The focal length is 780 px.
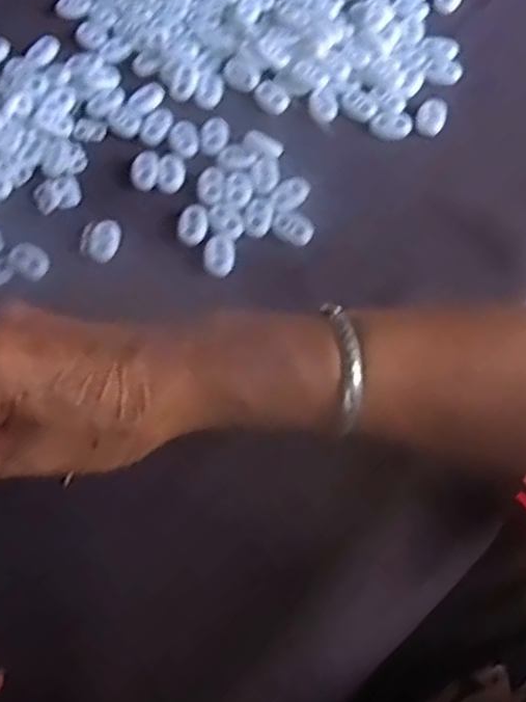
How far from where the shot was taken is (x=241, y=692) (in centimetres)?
38.7

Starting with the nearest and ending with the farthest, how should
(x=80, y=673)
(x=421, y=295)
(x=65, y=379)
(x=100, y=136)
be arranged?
(x=65, y=379) < (x=80, y=673) < (x=421, y=295) < (x=100, y=136)

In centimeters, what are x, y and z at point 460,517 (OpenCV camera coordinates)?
(10.4, 8.7, 42.6)

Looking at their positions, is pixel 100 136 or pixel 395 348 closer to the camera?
pixel 395 348

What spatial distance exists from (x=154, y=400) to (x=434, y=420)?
0.112m

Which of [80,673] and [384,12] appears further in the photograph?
[384,12]

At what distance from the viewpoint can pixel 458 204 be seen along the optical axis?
0.425m

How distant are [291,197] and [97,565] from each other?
211mm

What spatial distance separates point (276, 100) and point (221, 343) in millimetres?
203

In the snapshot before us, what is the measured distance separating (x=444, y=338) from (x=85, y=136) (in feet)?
0.815

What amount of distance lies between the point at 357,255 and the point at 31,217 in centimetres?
17.7

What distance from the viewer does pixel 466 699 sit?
388mm

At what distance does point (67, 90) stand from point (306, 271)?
0.184 m

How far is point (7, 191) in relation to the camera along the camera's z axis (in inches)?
16.84

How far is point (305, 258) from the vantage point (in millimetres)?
409

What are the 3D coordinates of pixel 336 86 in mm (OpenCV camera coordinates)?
(43, -155, 445)

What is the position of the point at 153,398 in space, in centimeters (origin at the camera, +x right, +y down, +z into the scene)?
(-4.2, 1.8, 30.3)

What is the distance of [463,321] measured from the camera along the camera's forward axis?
323 mm

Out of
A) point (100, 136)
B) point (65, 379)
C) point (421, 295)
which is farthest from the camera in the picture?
point (100, 136)

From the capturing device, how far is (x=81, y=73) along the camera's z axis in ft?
1.499

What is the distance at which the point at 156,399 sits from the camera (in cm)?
30.3

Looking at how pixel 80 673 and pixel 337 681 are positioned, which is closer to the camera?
pixel 80 673

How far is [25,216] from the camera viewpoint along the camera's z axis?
1.382 feet
